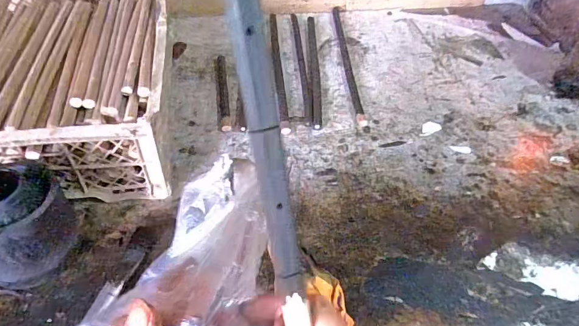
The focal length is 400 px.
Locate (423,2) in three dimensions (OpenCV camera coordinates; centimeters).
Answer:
(29.2, -34.9, 88.3)

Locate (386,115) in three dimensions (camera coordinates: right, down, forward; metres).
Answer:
(0.162, -0.079, 0.674)

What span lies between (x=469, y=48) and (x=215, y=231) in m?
0.694

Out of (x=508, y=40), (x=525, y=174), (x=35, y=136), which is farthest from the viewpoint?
(x=508, y=40)

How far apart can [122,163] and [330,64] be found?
0.421 meters

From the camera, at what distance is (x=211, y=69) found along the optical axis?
73.5 cm

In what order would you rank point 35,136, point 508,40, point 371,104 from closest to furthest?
point 35,136 < point 371,104 < point 508,40

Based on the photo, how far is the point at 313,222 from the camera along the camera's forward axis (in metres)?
0.542

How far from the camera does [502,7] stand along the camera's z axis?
0.934 metres

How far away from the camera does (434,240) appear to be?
522 millimetres

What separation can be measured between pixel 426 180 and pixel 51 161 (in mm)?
497

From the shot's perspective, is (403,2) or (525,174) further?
(403,2)

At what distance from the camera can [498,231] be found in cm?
53.1

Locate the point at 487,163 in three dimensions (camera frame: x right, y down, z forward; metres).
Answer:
(0.300, 0.000, 0.614)

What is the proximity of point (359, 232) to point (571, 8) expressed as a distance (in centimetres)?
64.5

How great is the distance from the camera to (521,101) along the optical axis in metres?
0.703

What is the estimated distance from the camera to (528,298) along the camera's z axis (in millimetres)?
478

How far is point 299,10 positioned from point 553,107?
519 millimetres

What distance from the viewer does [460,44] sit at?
80.3 centimetres

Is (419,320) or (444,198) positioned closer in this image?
(419,320)

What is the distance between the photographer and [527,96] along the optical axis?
710mm

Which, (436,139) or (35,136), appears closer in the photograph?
(35,136)

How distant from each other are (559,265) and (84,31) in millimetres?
739
